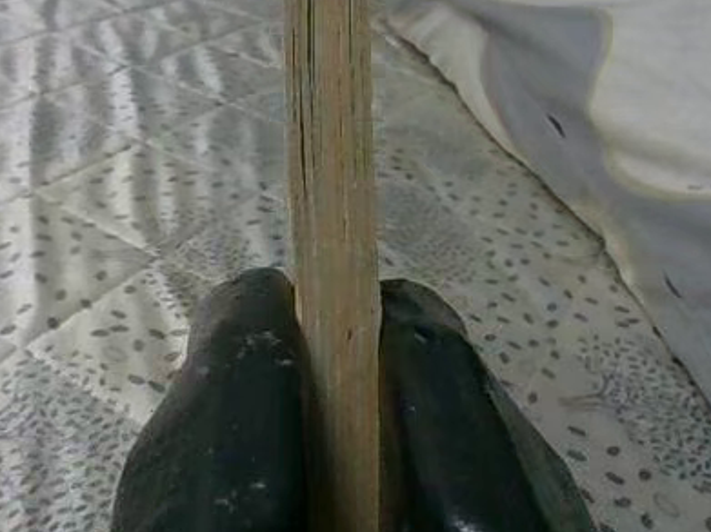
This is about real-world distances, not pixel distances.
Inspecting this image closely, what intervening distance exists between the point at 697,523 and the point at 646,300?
0.145 metres

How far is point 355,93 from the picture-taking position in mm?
80

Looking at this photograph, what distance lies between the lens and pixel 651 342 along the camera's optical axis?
43.7cm

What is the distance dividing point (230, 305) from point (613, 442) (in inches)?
12.94

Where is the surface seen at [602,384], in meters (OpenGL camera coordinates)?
(0.128, -0.062, -0.402)

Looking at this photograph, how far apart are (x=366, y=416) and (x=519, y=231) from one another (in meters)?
0.452

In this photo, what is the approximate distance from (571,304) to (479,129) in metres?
0.227

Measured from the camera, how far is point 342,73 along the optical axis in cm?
8.0

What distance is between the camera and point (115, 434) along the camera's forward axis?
30.7cm

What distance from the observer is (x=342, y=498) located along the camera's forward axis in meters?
0.073

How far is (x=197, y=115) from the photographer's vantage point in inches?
21.59

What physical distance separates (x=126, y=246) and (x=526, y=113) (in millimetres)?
315

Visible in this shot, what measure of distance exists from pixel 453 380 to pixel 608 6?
50.5cm

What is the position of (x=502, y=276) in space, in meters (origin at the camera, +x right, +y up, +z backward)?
(0.088, -0.007, -0.462)

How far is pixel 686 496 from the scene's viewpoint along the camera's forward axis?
350mm

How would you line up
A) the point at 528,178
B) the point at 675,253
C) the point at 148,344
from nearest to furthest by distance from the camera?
1. the point at 148,344
2. the point at 675,253
3. the point at 528,178

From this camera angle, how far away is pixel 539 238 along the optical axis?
0.511 meters

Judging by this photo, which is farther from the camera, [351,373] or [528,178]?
[528,178]

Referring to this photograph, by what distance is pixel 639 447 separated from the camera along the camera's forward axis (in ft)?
1.207

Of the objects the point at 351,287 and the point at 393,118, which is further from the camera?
the point at 393,118

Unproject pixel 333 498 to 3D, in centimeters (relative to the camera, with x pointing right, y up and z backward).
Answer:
(-0.2, -2.3, -7.3)

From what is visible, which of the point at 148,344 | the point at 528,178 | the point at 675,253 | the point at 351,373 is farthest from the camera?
the point at 528,178

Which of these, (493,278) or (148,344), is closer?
(148,344)
